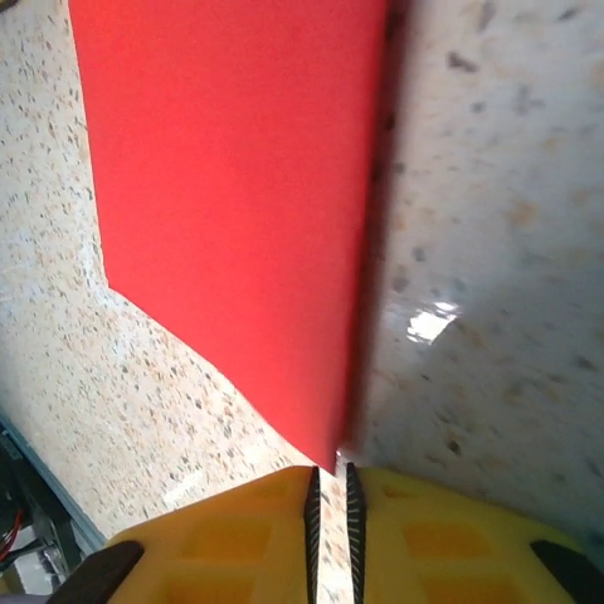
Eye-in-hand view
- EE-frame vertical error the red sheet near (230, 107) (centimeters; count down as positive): -7
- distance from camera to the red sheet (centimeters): 9
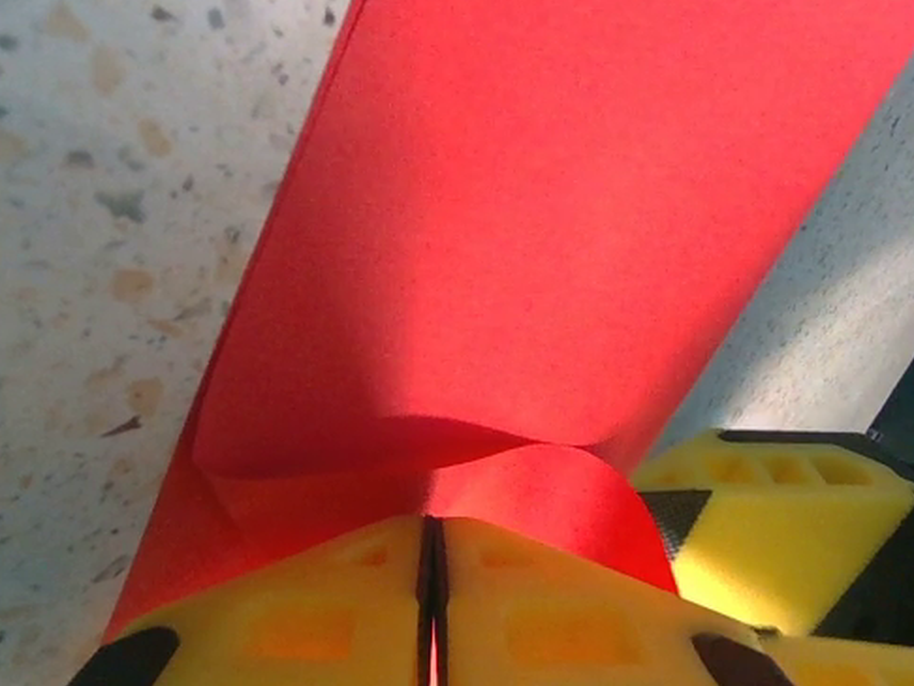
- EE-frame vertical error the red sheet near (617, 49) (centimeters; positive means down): -6
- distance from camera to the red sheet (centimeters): 7
